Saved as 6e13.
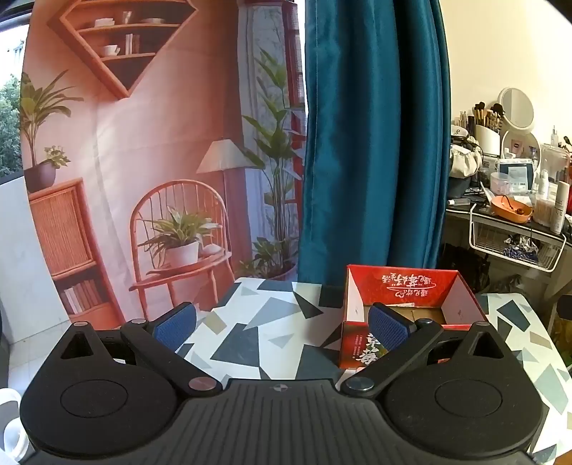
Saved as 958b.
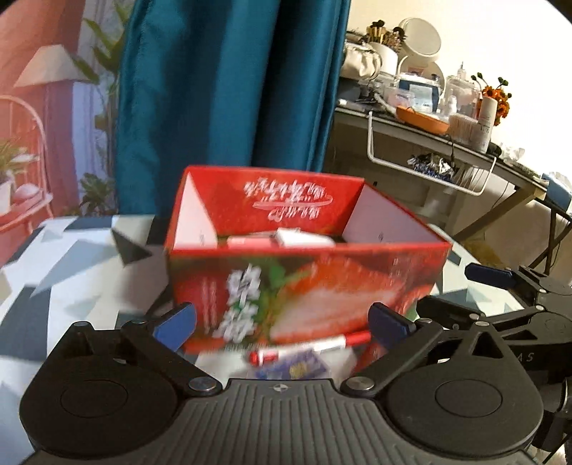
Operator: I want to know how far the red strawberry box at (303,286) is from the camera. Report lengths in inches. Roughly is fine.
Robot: 9 inches from the camera.
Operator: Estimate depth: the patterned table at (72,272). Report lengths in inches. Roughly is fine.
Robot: The patterned table at (72,272) sits about 12 inches away.
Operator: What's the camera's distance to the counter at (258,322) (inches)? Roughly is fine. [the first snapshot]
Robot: Approximately 26 inches.
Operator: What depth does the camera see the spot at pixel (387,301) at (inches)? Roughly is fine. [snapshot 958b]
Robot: The spot at pixel (387,301) sits about 11 inches away.
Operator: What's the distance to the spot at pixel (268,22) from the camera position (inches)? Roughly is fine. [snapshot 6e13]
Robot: The depth is 36 inches.
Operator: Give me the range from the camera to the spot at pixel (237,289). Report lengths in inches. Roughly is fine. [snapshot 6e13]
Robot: It's 32 inches away.
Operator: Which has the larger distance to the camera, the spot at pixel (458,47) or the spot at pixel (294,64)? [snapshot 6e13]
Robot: Farther: the spot at pixel (294,64)
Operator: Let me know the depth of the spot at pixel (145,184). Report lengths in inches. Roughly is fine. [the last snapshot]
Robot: 18 inches or so.
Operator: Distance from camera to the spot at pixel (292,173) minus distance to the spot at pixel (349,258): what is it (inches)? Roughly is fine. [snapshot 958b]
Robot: By about 7 inches.
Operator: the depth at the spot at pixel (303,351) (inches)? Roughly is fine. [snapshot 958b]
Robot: Around 10 inches.
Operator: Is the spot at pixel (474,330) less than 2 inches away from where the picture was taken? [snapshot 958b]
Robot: no
